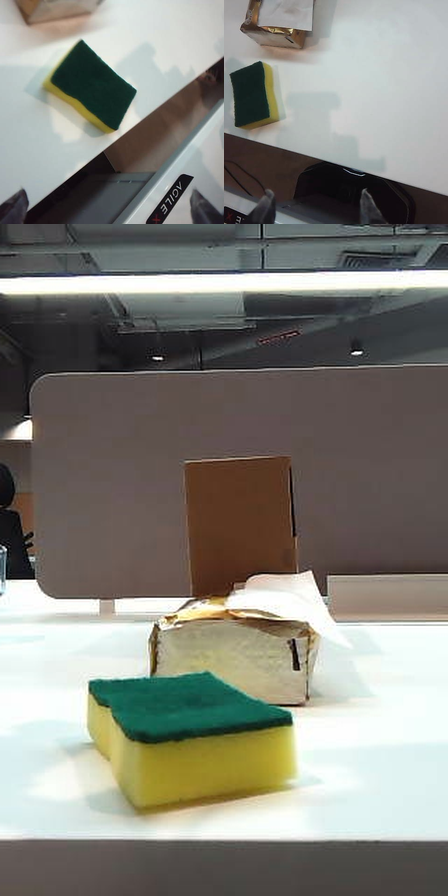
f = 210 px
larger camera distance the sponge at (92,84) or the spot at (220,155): spot at (220,155)
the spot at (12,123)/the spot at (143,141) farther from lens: spot at (143,141)
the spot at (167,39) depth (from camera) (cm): 39
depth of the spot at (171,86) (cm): 38
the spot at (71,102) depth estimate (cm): 26
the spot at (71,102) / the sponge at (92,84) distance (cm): 3
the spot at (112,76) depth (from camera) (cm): 28
